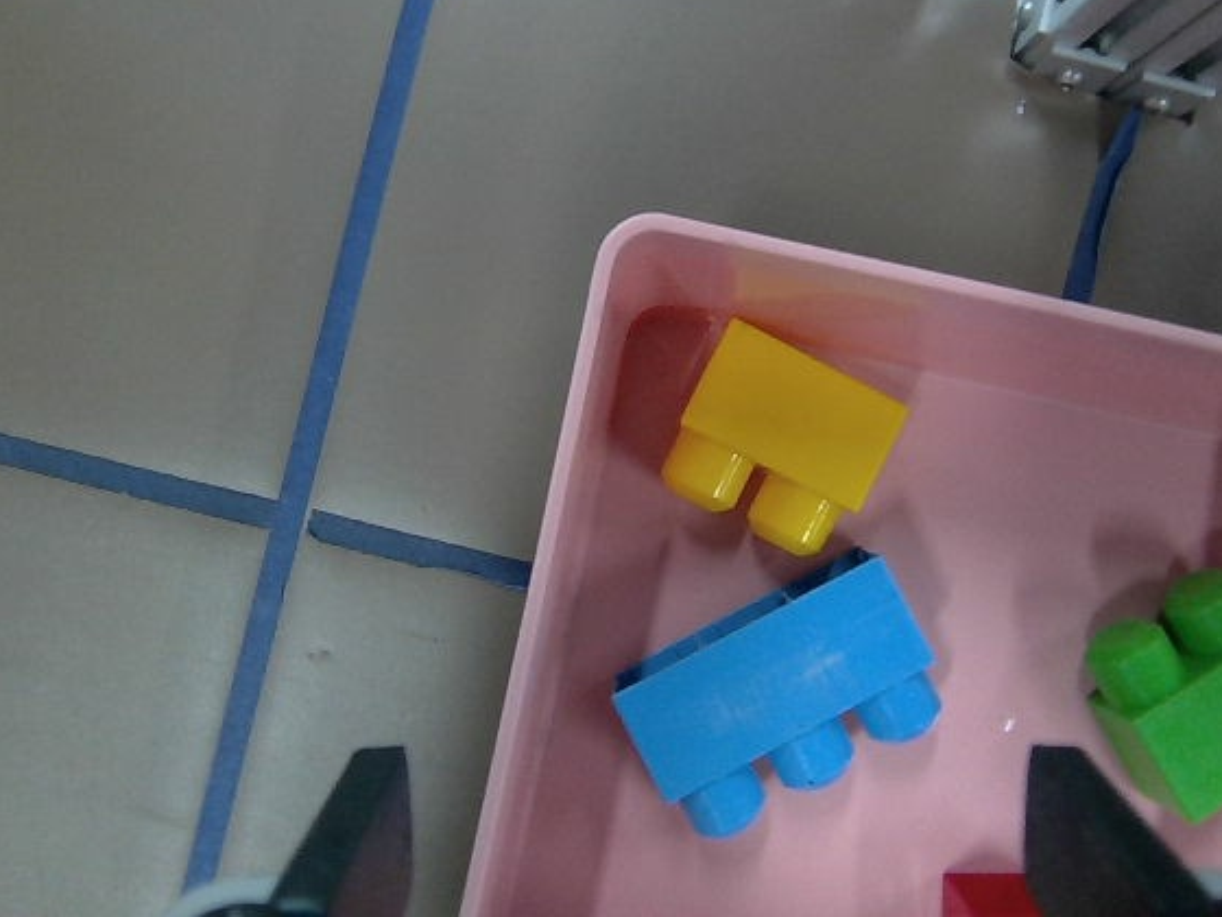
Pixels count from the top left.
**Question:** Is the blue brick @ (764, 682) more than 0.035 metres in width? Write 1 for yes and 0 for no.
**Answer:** 1

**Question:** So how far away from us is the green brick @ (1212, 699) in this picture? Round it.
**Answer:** Looks like 32 centimetres.

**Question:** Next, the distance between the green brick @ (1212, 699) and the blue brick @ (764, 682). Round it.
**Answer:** About 14 centimetres.

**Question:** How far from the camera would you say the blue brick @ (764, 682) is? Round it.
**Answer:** That's 31 centimetres.

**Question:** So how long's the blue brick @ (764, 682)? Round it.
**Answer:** 9 centimetres or so.

